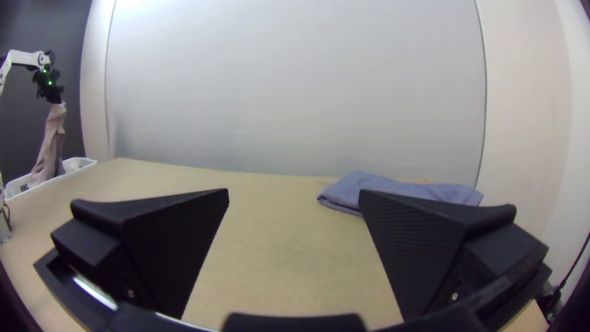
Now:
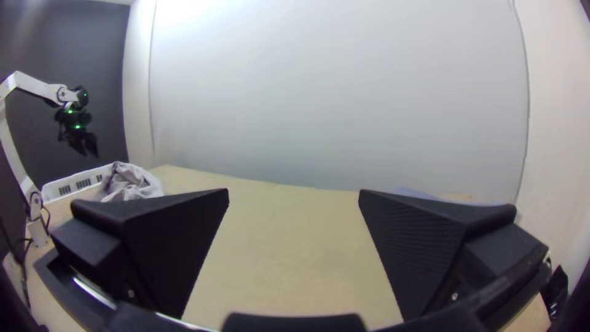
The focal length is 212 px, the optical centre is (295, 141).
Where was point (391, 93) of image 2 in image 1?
[342, 76]
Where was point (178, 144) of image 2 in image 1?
[131, 132]
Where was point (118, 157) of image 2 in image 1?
[75, 149]
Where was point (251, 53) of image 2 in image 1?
[205, 38]
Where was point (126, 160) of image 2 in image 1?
[83, 154]
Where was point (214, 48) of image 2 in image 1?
[169, 33]
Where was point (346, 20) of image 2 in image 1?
[301, 5]
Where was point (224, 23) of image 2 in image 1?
[181, 7]
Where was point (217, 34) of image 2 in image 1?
[173, 19]
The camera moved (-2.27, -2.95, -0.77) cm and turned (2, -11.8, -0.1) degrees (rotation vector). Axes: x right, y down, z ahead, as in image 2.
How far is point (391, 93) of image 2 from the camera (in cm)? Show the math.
In image 1: (342, 76)
Lens distortion: too large to triangulate
Estimated depth ≈ 59.3 cm
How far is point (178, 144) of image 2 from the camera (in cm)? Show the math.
In image 1: (131, 132)
Lens distortion: too large to triangulate
Estimated depth ≈ 101.4 cm
